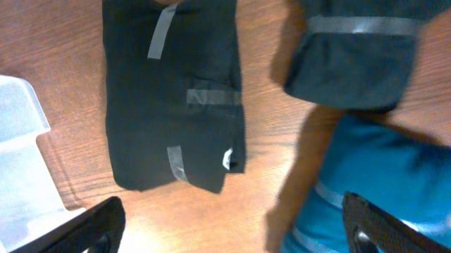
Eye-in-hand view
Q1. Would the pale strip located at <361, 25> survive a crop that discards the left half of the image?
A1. yes

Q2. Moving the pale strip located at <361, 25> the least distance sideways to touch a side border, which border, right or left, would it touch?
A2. right

